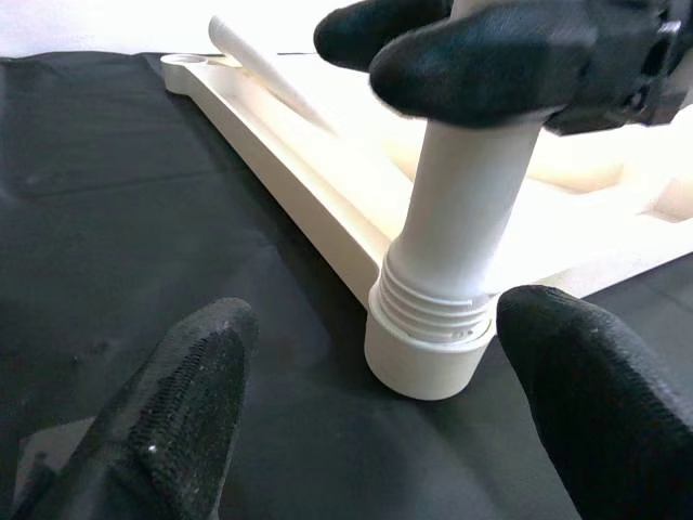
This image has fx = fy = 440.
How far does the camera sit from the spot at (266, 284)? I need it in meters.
0.237 m

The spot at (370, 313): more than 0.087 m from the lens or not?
yes

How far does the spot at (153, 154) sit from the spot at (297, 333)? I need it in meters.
0.229 m

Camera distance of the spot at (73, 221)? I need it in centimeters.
26.9 cm

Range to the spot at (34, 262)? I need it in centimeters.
23.3 cm

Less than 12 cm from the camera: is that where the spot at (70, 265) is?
no

